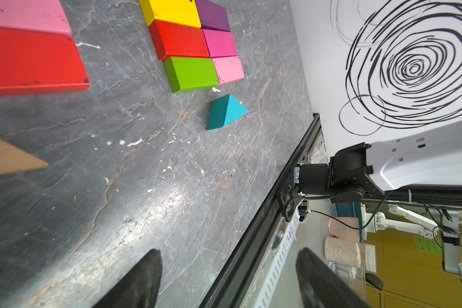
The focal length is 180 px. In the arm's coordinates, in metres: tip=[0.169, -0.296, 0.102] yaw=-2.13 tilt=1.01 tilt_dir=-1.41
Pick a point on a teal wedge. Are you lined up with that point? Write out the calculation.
Teal wedge: pixel (225, 112)
Where the gripper would land if it went straight down: (144, 226)
Gap right in the picture ≈ 0.073 m
Gap up in the picture ≈ 0.110 m
Picture right, in the arm's axes = (cos(yaw), sin(yaw)) = (cos(-2.13), sin(-2.13)) = (-0.531, -0.848)
Picture up, in the arm's axes = (-sin(yaw), cos(yaw)) = (0.848, -0.531)
Move = gap right × picture right + gap up × picture up = 0.073 × (-0.531, -0.848) + 0.110 × (0.848, -0.531) = (0.055, -0.120) m
Goal = tip + move = (0.169, -0.296) + (0.055, -0.120) = (0.224, -0.416) m
Distance to move = √(0.055² + (-0.120)²) = 0.132 m
Lined up (within 0.02 m)? 0.132 ≥ 0.02, so no
